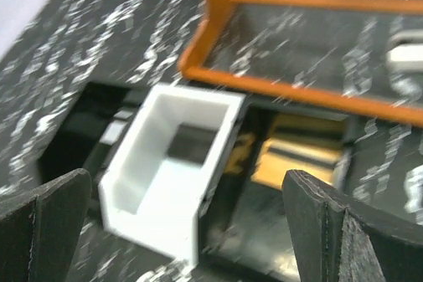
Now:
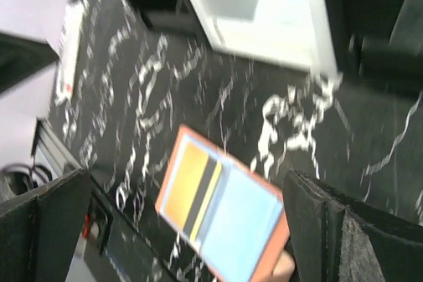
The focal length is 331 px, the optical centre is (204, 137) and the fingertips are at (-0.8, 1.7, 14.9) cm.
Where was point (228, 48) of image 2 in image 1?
[117, 230]
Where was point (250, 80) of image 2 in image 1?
[128, 258]
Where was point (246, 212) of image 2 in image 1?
out of view
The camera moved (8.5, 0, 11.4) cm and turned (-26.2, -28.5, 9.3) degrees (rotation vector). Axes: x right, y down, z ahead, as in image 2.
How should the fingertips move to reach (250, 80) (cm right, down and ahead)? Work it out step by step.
Match in image 1: (128, 258)
Lens distortion: small
Corrected for the turn = (128, 258) rotated by (26.2, 28.5, -9.3) degrees = (306, 96)
Parallax in x = 306 - 250 = 56 px
Pixels from centre = 306 - 204 = 102 px
Depth = (focal length * move right - pixels from centre * move ahead) / parallax = (331 * 8.5 - 102 * 11.4) / 56 = (2813.5 - 1162.8) / 56 = 1650.7 / 56 = 29.5 cm
Right of the camera = (x - centre x) * depth / focal length = (250 - 204) * 29.5 / 331 = 4.1 cm
Down from the camera = (y - centre y) * depth / focal length = (80 - 137) * 29.5 / 331 = -5.1 cm
Offset = (right, down, depth) - fingertips = (4.1, -5.1, 29.5) - (-0.8, 1.7, 14.9) = (4.9, -6.8, 14.6) cm
Between the fingers? no
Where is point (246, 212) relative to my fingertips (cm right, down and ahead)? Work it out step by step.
Match in image 1: out of view, so can't triangulate
Depth ~ 27.8 cm
Right of the camera = (x - centre x) * depth / focal length = (246 - 204) * 27.8 / 331 = 3.5 cm
Down from the camera = (y - centre y) * depth / focal length = (212 - 137) * 27.8 / 331 = 6.3 cm
Offset = (right, down, depth) - fingertips = (3.5, 6.3, 27.8) - (-0.8, 1.7, 14.9) = (4.3, 4.6, 12.9) cm
Between the fingers? no
